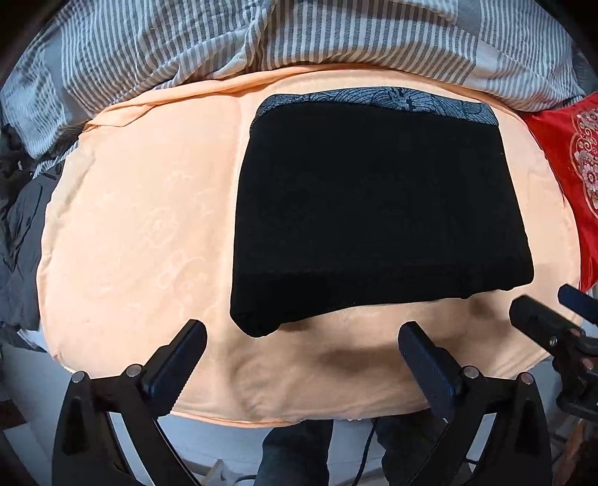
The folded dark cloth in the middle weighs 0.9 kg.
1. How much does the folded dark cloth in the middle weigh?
The folded dark cloth weighs 0.9 kg.
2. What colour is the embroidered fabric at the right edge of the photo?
The embroidered fabric is red.
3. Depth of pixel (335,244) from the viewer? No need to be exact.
14 cm
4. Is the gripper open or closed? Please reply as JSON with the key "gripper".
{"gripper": "open"}
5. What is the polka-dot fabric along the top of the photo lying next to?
That fabric is striped, not polka-dot.
